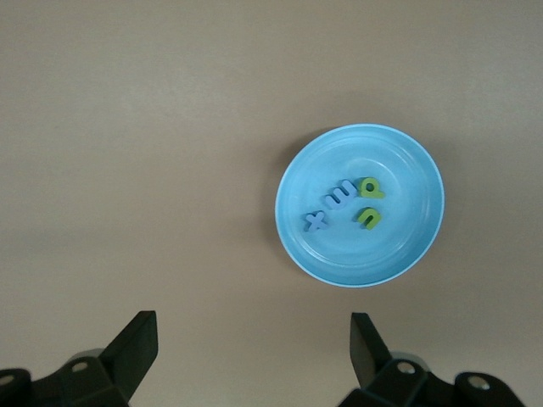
Operator: What's the actual width across the blue plate? I need it in metres.
Robot: approx. 0.198 meters
